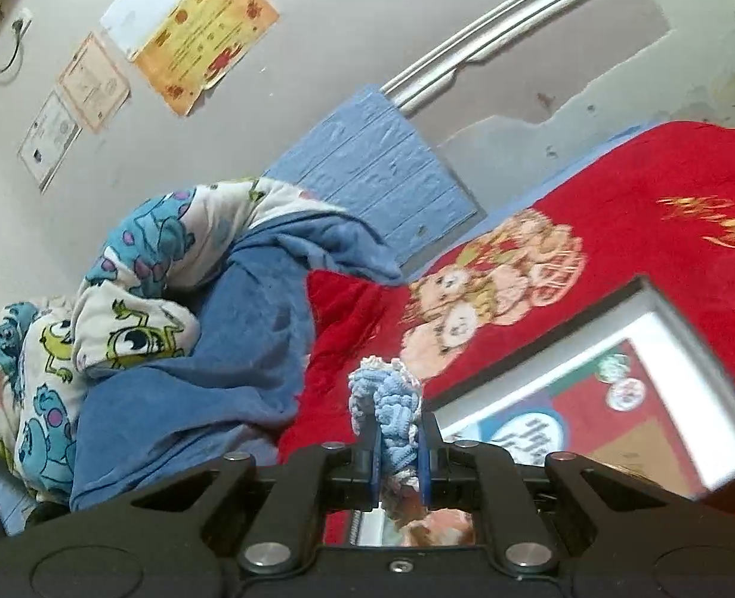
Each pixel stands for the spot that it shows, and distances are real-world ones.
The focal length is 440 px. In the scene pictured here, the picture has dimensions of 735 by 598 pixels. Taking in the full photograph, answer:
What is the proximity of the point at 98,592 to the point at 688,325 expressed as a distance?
336 mm

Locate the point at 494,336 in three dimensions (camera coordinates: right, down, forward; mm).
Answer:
(150, 44, 511)

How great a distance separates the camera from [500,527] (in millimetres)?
60

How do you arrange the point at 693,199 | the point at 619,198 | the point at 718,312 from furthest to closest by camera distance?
the point at 619,198
the point at 693,199
the point at 718,312

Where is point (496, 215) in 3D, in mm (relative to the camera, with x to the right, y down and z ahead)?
(283, -186, 950)

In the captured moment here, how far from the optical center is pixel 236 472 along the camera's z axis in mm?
83

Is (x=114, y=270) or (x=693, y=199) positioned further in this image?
(x=114, y=270)

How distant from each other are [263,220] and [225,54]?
0.491 m

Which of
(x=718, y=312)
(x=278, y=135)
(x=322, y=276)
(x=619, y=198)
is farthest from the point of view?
(x=278, y=135)

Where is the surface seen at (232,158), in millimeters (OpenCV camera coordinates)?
(-352, -362, 1076)

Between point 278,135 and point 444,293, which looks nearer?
point 444,293

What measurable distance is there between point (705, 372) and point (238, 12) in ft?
3.834

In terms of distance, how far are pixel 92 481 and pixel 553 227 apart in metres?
0.802

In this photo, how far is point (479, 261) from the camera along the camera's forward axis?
0.693 metres

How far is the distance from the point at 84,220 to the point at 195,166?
460mm

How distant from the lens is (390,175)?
1.034 m

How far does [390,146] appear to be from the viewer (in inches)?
39.67

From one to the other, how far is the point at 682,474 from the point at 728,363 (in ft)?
0.302

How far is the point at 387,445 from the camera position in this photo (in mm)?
126

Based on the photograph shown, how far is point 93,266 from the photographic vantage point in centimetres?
68.3

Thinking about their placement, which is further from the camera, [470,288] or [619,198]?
[470,288]

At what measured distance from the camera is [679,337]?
0.947 feet

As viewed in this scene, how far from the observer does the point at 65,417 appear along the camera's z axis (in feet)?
2.213
